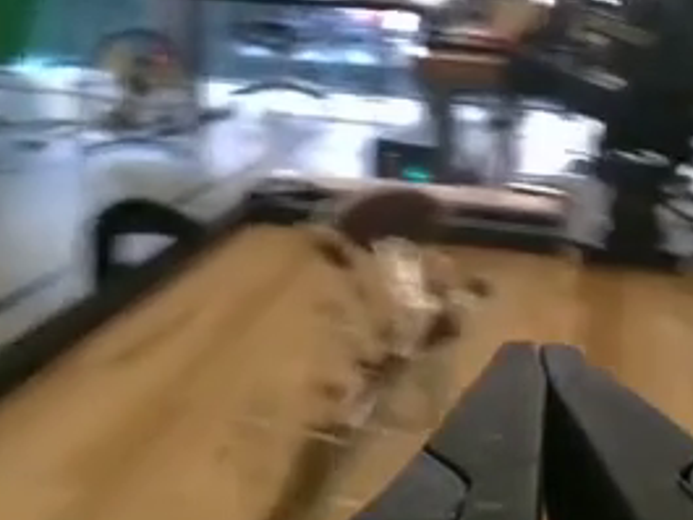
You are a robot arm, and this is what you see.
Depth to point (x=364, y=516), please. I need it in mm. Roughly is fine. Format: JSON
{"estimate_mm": 65}
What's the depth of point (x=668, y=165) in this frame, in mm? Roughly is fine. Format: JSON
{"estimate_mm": 706}
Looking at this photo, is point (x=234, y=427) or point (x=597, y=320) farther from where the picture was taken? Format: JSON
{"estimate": "point (x=597, y=320)"}
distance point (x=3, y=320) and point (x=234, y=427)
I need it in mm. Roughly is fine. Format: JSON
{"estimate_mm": 2331}
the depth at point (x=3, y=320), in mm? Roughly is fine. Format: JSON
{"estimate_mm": 2637}
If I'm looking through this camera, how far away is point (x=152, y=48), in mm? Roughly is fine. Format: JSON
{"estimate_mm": 4476}
